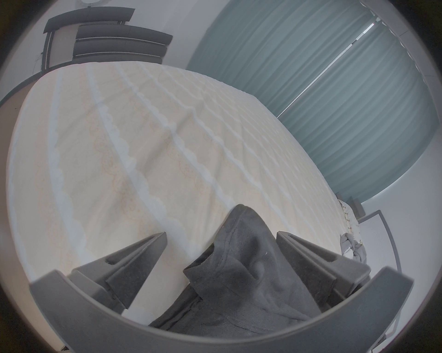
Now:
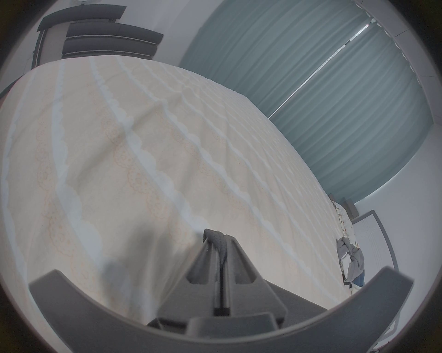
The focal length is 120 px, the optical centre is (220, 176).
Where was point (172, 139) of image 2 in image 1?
[204, 140]
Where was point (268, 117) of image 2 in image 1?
[278, 116]
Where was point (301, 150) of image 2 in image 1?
[309, 149]
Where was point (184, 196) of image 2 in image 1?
[217, 181]
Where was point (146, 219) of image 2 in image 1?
[195, 195]
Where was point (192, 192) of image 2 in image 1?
[222, 179]
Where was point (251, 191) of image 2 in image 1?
[263, 182]
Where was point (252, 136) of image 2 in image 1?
[262, 136]
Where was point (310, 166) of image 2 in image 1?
[318, 165]
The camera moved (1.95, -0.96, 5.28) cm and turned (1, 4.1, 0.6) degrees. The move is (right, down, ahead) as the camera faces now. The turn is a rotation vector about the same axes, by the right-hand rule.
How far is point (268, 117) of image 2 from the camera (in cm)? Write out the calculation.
In image 1: (278, 116)
Lens distortion: too large to triangulate
Depth by eye ≈ 128.0 cm
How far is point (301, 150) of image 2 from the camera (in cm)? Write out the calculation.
In image 1: (309, 149)
Lens distortion: too large to triangulate
Depth by eye ≈ 126.6 cm
